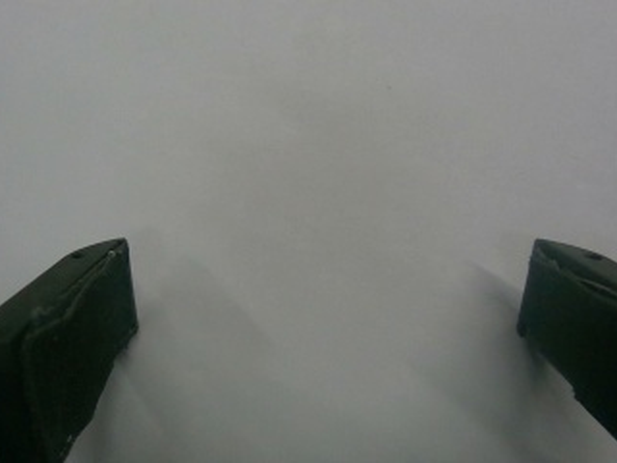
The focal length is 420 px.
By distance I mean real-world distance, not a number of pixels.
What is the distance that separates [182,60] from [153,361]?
9.7 cm

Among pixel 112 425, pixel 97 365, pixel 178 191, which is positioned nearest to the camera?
pixel 97 365

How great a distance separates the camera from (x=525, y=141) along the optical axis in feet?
0.421

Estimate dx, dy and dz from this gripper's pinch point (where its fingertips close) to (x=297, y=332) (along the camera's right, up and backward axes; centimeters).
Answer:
(-0.7, -2.0, 0.4)

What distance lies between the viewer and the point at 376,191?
12.5cm

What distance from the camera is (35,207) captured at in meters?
0.118

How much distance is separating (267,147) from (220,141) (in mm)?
16

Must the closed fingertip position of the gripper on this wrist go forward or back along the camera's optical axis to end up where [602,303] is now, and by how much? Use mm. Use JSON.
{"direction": "back", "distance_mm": 43}

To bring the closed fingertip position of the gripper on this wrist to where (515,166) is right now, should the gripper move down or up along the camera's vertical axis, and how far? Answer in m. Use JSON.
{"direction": "up", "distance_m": 0.025}

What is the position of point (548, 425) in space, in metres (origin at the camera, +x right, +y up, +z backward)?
(0.058, -0.047, -0.104)

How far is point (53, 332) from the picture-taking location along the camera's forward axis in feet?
0.200

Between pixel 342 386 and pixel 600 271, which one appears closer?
pixel 600 271

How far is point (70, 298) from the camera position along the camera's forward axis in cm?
6.6

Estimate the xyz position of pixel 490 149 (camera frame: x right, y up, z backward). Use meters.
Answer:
(0.054, 0.024, -0.127)

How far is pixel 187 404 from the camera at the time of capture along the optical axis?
9.9 centimetres

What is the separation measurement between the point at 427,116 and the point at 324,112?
0.032 m

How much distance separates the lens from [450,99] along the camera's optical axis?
0.135 meters

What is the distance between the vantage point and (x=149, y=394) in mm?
100

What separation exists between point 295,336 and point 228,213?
0.040m

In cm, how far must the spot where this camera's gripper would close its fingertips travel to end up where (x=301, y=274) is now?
0.8

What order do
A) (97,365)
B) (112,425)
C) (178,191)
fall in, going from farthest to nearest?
(178,191), (112,425), (97,365)

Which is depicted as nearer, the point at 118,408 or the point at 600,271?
the point at 600,271

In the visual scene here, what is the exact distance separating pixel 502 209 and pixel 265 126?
0.240 ft

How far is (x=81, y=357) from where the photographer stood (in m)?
0.068

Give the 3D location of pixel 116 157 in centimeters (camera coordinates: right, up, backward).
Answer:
(-5.9, 2.3, -12.6)

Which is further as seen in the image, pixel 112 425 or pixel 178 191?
pixel 178 191
